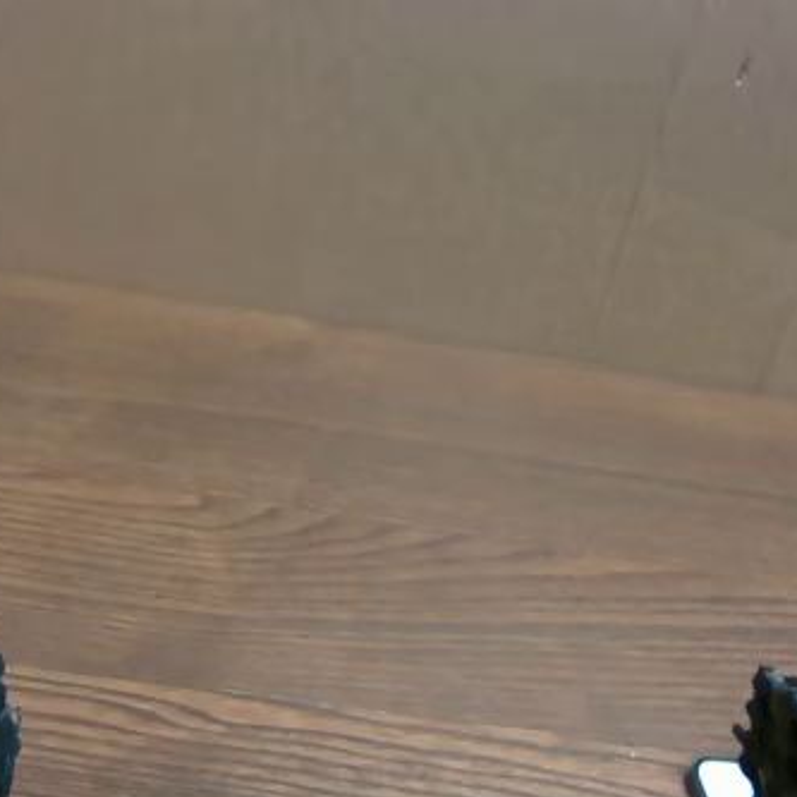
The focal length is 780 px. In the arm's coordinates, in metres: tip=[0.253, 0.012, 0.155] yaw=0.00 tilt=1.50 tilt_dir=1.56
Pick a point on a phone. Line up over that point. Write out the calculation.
Phone: at (716, 774)
Where the gripper would land: below the image
Offset right in the image ~ 0.152 m
Offset up in the image ~ 0.122 m
Image right, in the arm's axes = (cos(yaw), sin(yaw)) = (cos(0.00), sin(0.00)) = (1.000, 0.000)
Image up, in the arm's axes = (-sin(yaw), cos(yaw)) = (0.000, 1.000)
Move = offset right * image right + offset up * image up = 0.152 * (1.000, 0.000) + 0.122 * (0.000, 1.000) = (0.152, 0.122) m
Target = tip + move = (0.253, 0.012) + (0.152, 0.122) = (0.405, 0.134) m
Length of the move = sqrt(0.152**2 + 0.122**2) = 0.195 m
Lined up to begin with (within 0.02 m)? 0.195 >= 0.02, so no
